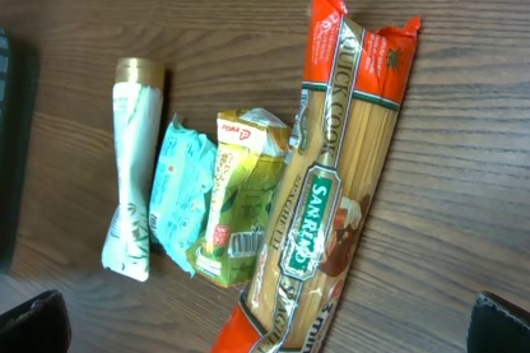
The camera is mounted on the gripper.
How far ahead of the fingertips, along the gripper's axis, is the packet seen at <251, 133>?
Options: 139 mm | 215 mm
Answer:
215 mm
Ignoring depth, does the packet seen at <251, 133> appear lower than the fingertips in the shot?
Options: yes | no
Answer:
no
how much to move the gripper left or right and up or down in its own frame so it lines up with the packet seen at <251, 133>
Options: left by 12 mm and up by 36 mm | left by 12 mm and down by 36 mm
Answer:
left by 12 mm and down by 36 mm
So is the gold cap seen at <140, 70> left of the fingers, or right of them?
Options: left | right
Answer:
left
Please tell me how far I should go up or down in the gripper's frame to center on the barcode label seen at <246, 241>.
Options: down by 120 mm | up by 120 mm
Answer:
down by 120 mm
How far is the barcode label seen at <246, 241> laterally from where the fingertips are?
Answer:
Left by 17 mm
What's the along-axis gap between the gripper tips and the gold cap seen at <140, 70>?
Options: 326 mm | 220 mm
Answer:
326 mm
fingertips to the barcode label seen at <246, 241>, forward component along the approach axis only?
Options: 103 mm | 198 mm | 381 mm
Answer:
198 mm
